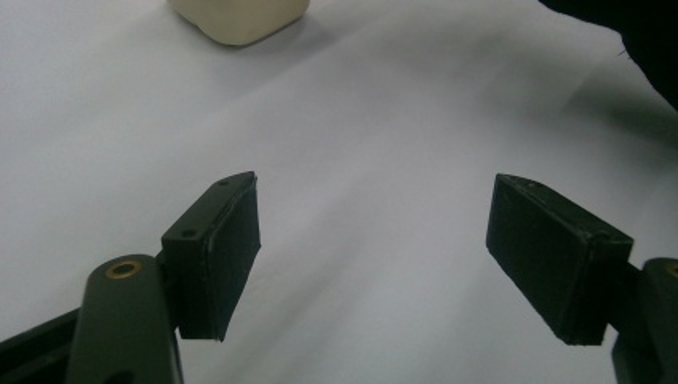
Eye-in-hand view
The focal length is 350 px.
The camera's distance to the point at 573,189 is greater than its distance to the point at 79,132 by 29 mm.
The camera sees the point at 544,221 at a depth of 79 mm.
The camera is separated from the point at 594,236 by 68 mm.
